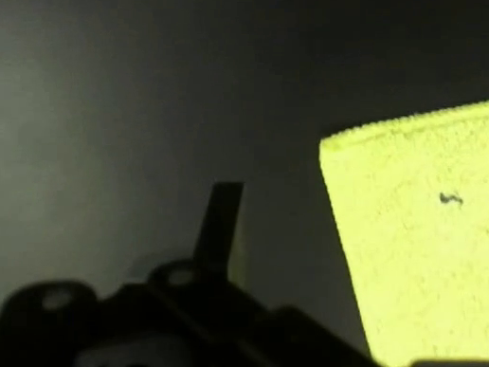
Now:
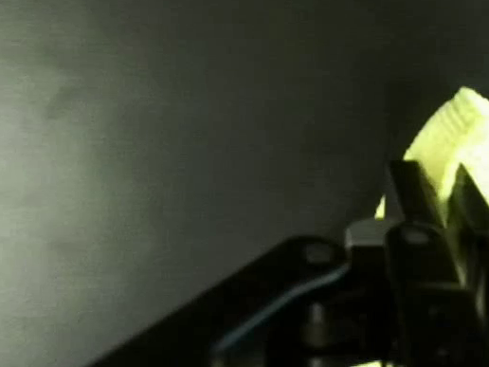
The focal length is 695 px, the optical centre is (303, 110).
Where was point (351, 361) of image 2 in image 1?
on the gripper
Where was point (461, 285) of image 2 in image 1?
on the gripper
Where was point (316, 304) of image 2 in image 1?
on the gripper
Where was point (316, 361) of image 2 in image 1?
on the gripper
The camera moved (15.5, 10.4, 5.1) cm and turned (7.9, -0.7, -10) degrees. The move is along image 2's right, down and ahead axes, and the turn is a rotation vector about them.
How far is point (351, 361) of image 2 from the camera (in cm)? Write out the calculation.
Match in image 1: it moves with the camera, so can't triangulate
Estimated depth ≈ 12.4 cm
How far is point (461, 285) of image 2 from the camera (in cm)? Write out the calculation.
Match in image 1: it moves with the camera, so can't triangulate
Estimated depth ≈ 10.6 cm
